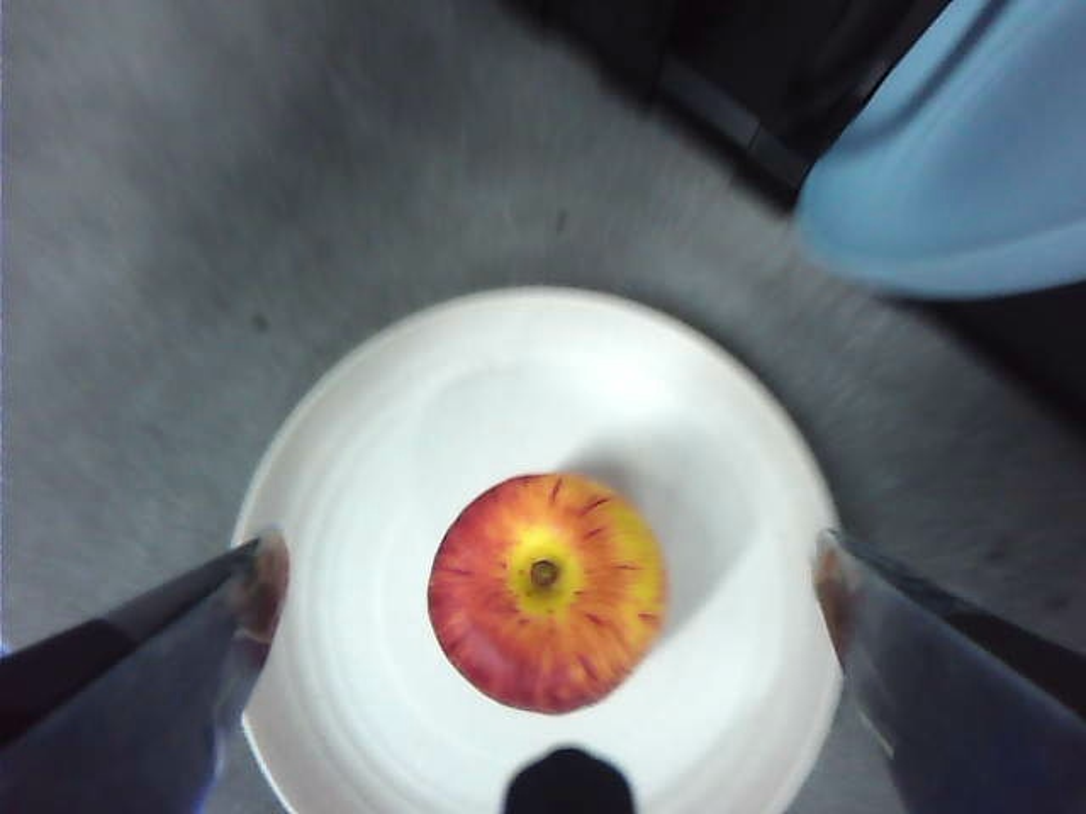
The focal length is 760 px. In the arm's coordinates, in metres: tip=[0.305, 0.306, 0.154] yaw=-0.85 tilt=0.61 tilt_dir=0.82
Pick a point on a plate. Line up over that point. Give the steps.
Plate: at (511, 390)
Spot straight below the gripper: (571, 565)
Error right in the image ≈ -0.025 m
Error up in the image ≈ 0.064 m
Image right, in the arm's axes = (cos(yaw), sin(yaw)) = (cos(-0.85), sin(-0.85)) = (0.660, -0.751)
Image up, in the arm's axes = (-sin(yaw), cos(yaw)) = (0.751, 0.660)
Move = error right × image right + error up × image up = -0.025 × (0.660, -0.751) + 0.064 × (0.751, 0.660) = (0.032, 0.061) m
New position = tip + move = (0.305, 0.306) + (0.032, 0.061) = (0.337, 0.367) m
Distance to move = √(0.032² + 0.061²) = 0.069 m
Already lined up (within 0.02 m)? 0.069 ≥ 0.02, so no
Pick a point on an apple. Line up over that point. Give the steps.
Apple: at (543, 587)
Spot straight below the gripper: (571, 565)
Error right in the image ≈ -0.007 m
Error up in the image ≈ -0.005 m
Image right, in the arm's axes = (cos(yaw), sin(yaw)) = (cos(-0.85), sin(-0.85)) = (0.660, -0.751)
Image up, in the arm's axes = (-sin(yaw), cos(yaw)) = (0.751, 0.660)
Move = error right × image right + error up × image up = -0.007 × (0.660, -0.751) + (-0.005) × (0.751, 0.660) = (-0.008, 0.002) m
New position = tip + move = (0.305, 0.306) + (-0.008, 0.002) = (0.297, 0.308) m
Distance to move = √((-0.008)² + 0.002²) = 0.008 m
Already lined up (within 0.02 m)? 0.008 < 0.02, so yes
